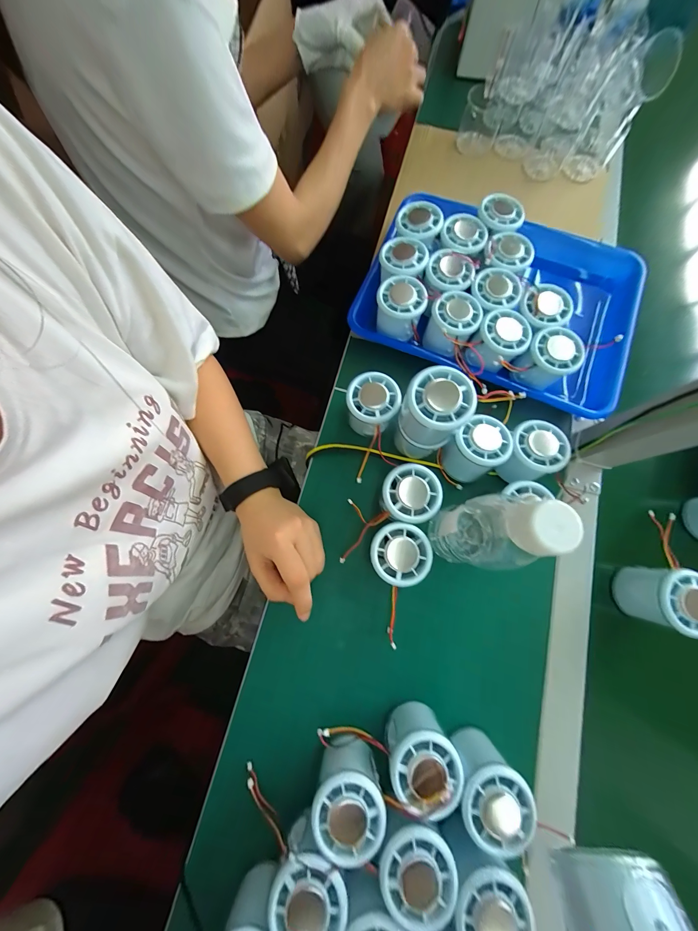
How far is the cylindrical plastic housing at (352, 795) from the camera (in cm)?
24.9
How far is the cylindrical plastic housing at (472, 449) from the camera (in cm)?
31.8
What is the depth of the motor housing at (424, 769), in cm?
26.1
